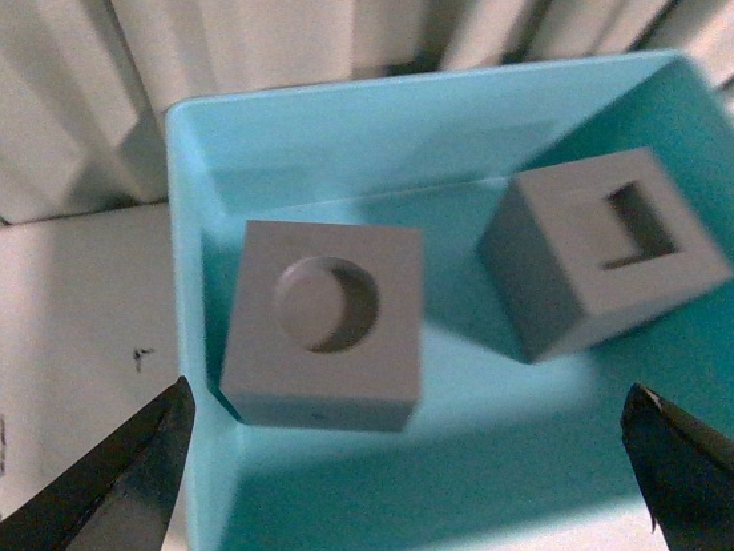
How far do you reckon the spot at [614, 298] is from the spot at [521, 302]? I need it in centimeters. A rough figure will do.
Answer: ~6 cm
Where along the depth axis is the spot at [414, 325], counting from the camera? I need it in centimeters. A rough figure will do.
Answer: ~25 cm
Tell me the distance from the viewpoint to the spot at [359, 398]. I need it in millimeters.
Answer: ~232 mm
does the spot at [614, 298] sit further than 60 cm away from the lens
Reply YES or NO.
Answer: NO
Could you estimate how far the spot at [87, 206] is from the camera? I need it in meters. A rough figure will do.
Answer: ~0.36 m
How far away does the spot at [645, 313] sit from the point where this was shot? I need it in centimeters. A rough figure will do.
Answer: ~30 cm
